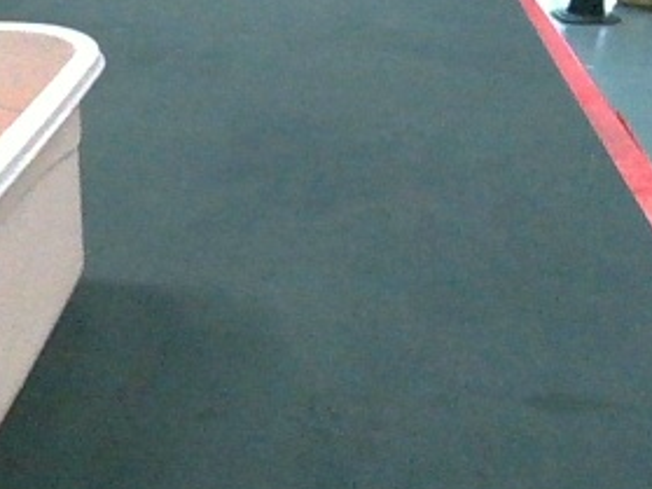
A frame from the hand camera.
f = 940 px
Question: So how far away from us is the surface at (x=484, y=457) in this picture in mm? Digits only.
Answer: 449

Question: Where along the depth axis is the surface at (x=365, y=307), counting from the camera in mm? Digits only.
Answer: 572

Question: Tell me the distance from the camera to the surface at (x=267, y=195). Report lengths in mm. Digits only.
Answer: 719

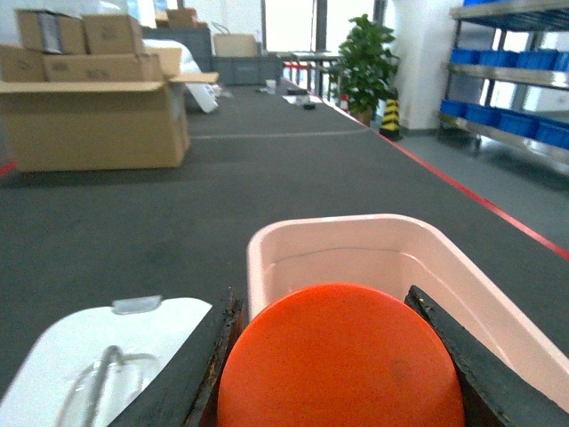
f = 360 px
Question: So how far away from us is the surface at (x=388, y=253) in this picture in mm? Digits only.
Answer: 485

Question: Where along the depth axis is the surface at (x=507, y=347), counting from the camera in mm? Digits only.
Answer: 311

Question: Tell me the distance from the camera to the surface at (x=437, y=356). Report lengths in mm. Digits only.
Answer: 74

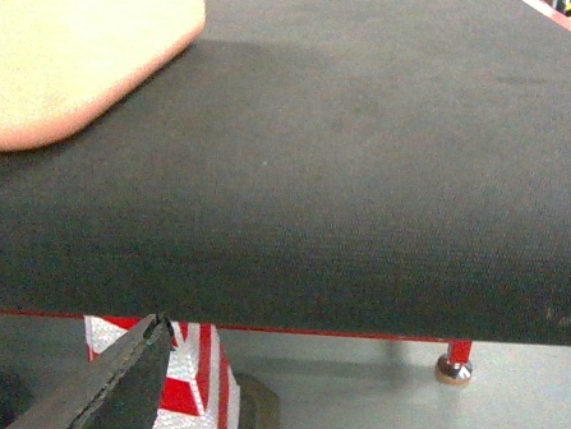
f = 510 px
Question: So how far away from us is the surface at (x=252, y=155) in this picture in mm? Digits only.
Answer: 280

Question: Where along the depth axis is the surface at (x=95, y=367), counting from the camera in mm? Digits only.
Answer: 87

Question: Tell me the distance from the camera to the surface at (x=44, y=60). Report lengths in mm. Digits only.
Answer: 268

